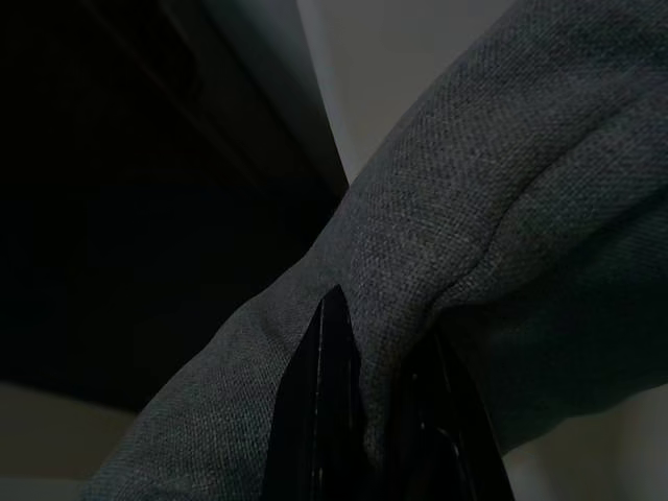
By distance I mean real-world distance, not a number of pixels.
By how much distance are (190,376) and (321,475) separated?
59 mm

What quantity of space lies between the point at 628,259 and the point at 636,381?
0.139 feet

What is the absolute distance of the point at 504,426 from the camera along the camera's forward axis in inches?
4.50

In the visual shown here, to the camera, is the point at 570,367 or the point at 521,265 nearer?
the point at 521,265

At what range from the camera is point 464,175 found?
7.4cm

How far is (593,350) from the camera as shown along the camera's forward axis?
0.098 metres

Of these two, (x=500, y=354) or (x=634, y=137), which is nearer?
(x=634, y=137)

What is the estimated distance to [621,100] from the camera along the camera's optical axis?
0.244 ft

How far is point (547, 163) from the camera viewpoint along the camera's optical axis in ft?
0.234

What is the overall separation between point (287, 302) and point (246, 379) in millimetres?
28

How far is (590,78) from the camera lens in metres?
0.076

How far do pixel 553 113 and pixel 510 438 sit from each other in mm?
88

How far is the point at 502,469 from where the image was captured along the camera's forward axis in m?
0.064

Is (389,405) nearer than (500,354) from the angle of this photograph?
Yes

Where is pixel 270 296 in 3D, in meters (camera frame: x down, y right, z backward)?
(0.015, -0.021, -0.136)

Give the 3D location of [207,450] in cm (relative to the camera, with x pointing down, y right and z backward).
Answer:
(4.5, -2.9, -9.4)

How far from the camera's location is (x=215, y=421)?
9.8 cm

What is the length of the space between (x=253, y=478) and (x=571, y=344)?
0.077 m

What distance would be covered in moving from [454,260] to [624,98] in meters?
0.043

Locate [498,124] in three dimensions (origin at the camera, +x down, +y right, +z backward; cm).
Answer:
(-2.2, 2.9, -7.6)

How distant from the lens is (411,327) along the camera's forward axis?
0.236ft
